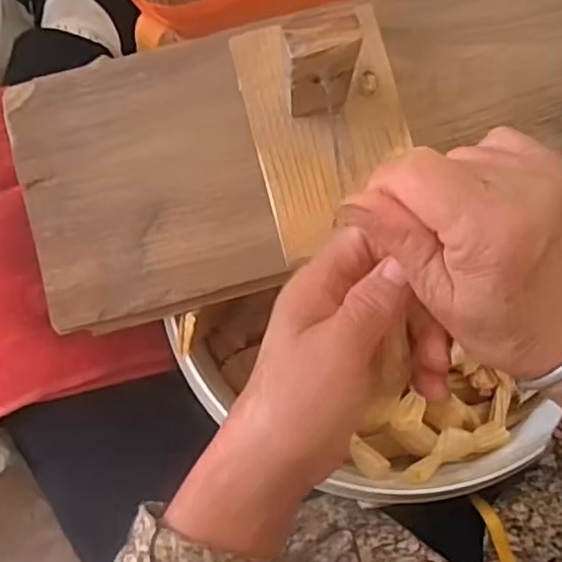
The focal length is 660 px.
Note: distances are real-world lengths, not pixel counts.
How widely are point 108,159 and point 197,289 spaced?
9.9 cm

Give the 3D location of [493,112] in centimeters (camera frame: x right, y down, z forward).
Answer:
(13.3, -10.5, 40.6)

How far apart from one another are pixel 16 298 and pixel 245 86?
197 mm

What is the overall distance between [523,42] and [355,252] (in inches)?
8.30

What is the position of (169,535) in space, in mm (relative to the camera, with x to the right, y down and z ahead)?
(-46, 105, 274)

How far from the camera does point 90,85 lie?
42.6 centimetres

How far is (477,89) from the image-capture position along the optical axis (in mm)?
408

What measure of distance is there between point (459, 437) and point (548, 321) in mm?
200

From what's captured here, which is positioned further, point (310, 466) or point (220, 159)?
point (220, 159)

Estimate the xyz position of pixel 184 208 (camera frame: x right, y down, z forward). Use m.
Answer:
(-0.058, -0.044, 0.406)

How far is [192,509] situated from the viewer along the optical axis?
0.275m

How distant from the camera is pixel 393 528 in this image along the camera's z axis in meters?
0.405

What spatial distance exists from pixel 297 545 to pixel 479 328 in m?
0.223

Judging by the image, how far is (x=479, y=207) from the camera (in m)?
0.232

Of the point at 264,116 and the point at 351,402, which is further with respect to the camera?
the point at 264,116

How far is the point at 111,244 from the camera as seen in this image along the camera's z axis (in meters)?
0.408

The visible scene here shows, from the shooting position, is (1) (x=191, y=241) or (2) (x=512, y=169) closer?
(2) (x=512, y=169)

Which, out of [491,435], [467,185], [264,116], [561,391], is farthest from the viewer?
[491,435]

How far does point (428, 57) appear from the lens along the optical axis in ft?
1.344

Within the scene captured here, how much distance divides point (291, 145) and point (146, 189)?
9.4 centimetres

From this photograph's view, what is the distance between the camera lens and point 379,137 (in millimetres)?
387

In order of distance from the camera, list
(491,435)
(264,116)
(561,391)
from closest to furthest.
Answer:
(561,391), (264,116), (491,435)

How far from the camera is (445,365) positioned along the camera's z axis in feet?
0.924
